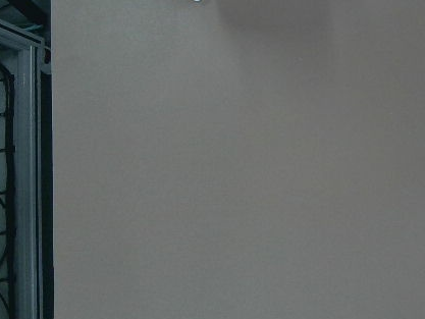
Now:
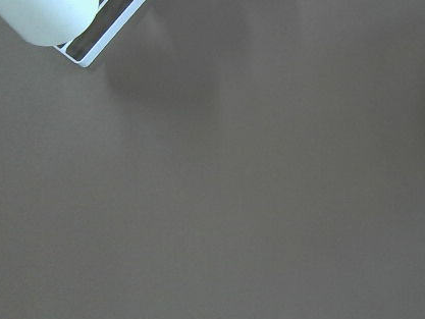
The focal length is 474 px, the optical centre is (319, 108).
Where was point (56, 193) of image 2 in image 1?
[178, 122]
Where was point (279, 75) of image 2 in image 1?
[391, 2]
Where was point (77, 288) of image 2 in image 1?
[204, 211]
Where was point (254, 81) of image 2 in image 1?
[365, 8]
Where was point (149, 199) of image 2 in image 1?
[266, 127]
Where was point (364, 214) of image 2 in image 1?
out of view
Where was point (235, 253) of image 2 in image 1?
[353, 179]
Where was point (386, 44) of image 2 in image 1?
out of view
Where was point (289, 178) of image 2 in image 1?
[405, 106]
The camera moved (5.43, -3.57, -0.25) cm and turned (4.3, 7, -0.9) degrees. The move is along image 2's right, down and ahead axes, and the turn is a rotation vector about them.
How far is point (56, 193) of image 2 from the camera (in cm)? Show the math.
In image 1: (178, 122)
Lens distortion: small
Without the rotation = (178, 122) rotated by (-4.3, -7, 0.9) degrees = (111, 156)
Parallax in x = 111 - 56 = 55 px
Pixels from centre = 111 - 319 = -208 px
Depth = (focal length × move right - pixels from centre × move ahead) / parallax = (474 × 5.43 - (-208) × (-0.25)) / 55 = (2573.82 - 52) / 55 = 2521.82 / 55 = 45.9 cm
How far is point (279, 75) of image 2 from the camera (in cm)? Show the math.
In image 1: (391, 2)
Lens distortion: small
Without the rotation = (391, 2) rotated by (-4.3, -7, 0.9) degrees = (333, 40)
Parallax in x = 333 - 279 = 54 px
Pixels from centre = 333 - 319 = 14 px
Depth = (focal length × move right - pixels from centre × move ahead) / parallax = (474 × 5.43 - 14 × (-0.25)) / 54 = (2573.82 - (-3.5)) / 54 = 2577.32 / 54 = 47.7 cm
